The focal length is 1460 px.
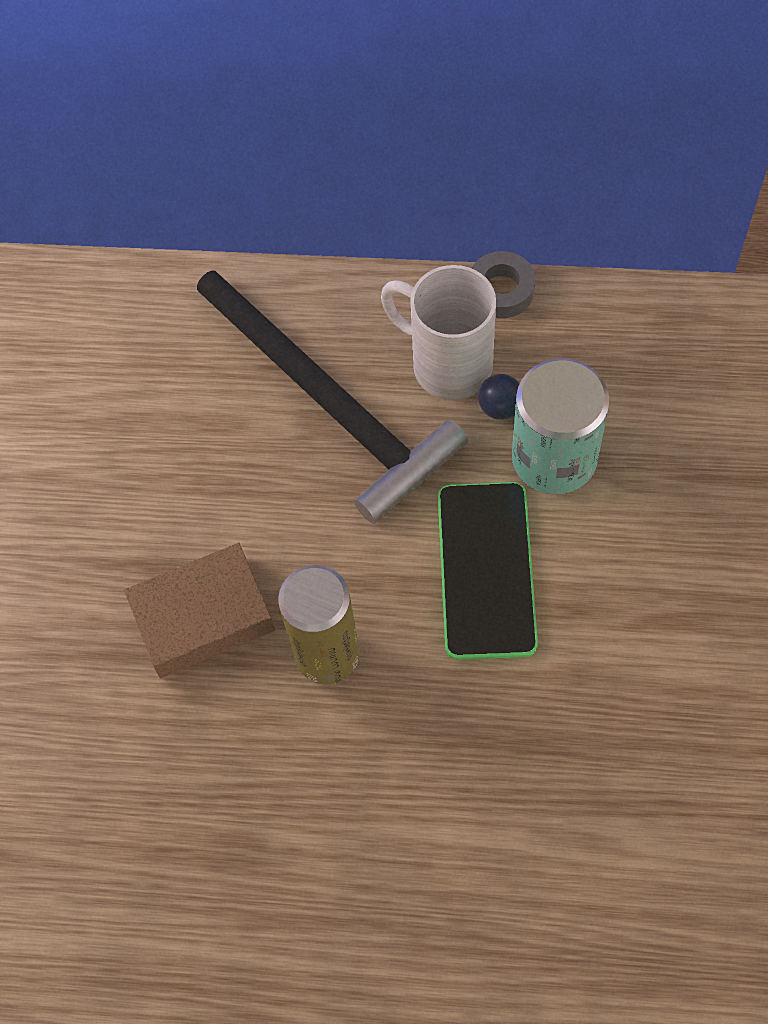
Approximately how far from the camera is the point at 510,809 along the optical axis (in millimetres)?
1145

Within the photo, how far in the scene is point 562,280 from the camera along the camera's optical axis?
4.413 ft

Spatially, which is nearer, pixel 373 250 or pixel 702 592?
pixel 702 592

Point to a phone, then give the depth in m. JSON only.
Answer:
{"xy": [486, 571], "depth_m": 1.220}

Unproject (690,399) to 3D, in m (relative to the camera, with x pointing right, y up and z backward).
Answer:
(0.270, 0.099, -1.288)

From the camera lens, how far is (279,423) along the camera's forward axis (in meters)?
1.296

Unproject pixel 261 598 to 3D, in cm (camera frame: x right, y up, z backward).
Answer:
(-10.0, -7.0, -119.3)

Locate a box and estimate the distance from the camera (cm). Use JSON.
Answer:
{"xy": [199, 610], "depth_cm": 119.1}

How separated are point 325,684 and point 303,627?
127 mm

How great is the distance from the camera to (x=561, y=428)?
1158 millimetres

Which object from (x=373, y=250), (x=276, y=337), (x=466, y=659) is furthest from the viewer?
(x=373, y=250)

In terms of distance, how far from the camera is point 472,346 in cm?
122.2

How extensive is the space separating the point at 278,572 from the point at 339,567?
0.052 m

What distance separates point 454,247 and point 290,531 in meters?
0.673

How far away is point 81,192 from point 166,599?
2.462 ft

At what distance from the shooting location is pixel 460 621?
1.202 m

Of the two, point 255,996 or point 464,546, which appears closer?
point 255,996

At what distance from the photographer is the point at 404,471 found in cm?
124.1

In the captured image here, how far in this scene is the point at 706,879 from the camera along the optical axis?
1.116 meters
